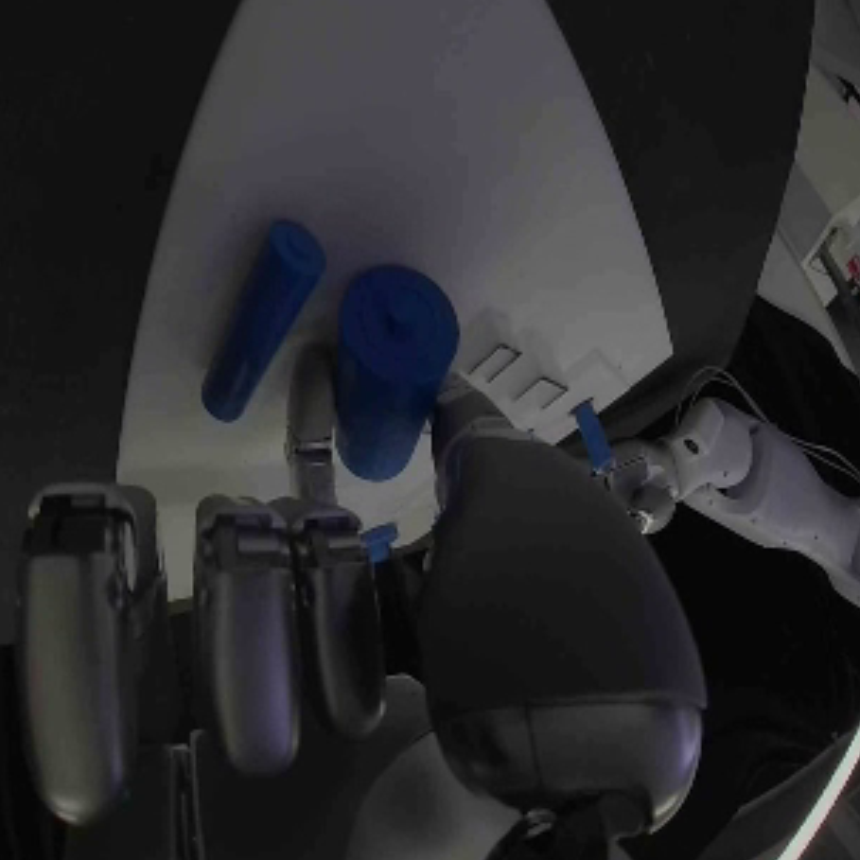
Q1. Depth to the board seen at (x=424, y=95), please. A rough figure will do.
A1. 6 cm

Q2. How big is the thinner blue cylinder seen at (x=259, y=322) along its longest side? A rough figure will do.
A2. 5 cm

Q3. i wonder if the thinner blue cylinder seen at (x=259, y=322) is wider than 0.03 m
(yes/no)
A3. No

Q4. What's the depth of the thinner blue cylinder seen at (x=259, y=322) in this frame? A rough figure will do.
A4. 8 cm

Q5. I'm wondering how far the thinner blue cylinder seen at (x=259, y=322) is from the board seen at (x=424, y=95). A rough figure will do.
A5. 5 cm

